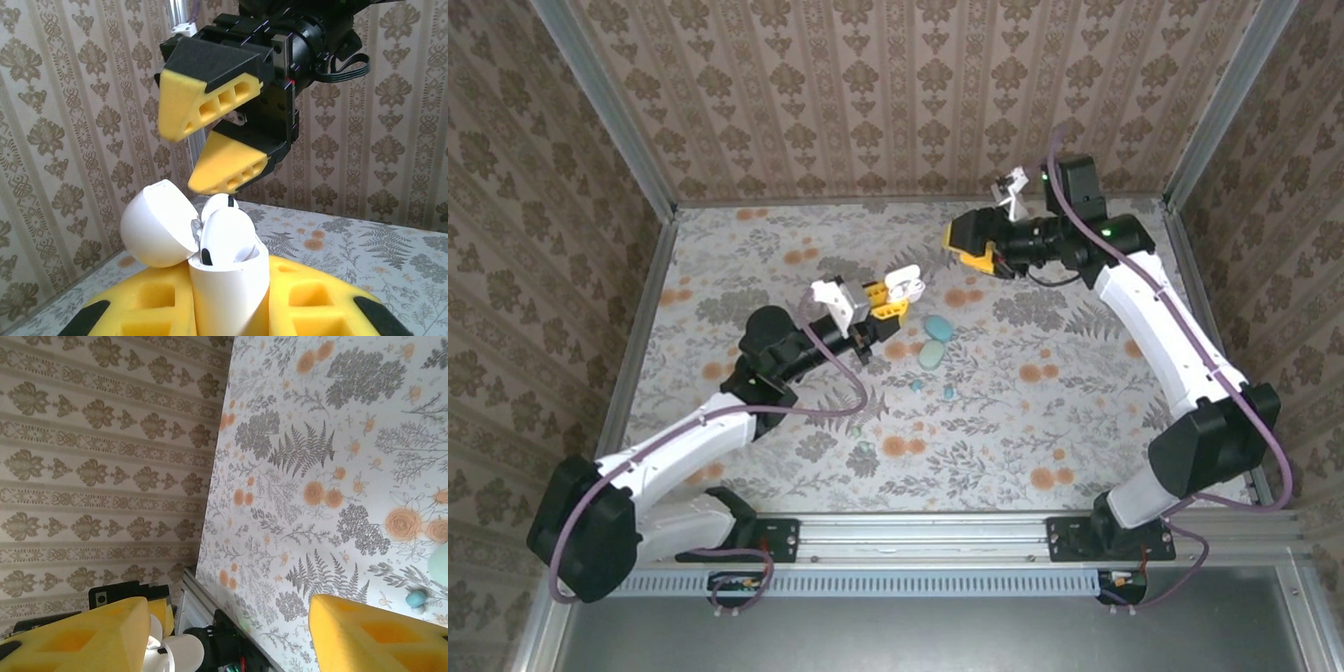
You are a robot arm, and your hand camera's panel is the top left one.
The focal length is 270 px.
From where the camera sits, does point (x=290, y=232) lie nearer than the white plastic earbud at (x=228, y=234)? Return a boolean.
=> false
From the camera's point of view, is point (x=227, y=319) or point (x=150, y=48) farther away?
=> point (x=150, y=48)
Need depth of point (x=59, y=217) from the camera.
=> 55.1 cm
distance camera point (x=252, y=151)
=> 21.5 cm
